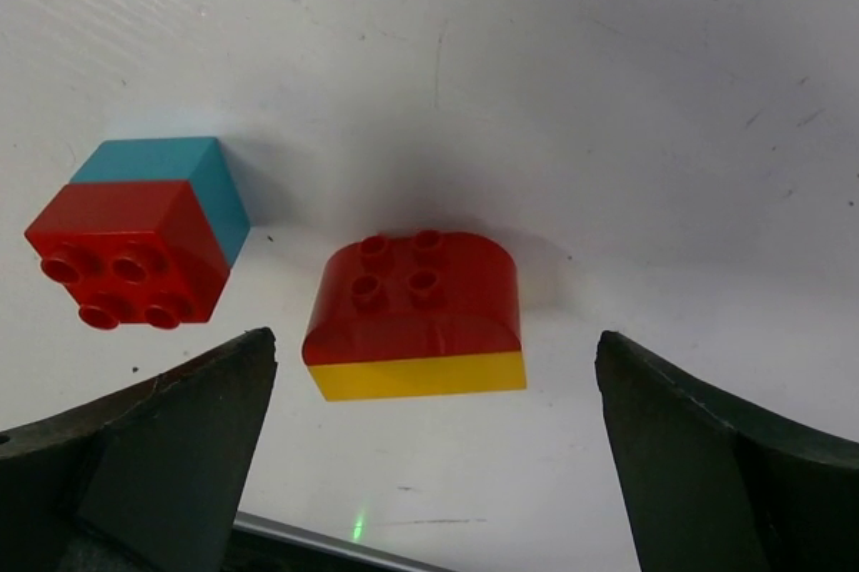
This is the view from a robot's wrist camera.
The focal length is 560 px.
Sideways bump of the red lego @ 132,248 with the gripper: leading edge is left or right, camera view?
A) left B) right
A

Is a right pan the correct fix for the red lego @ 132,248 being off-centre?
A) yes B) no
B

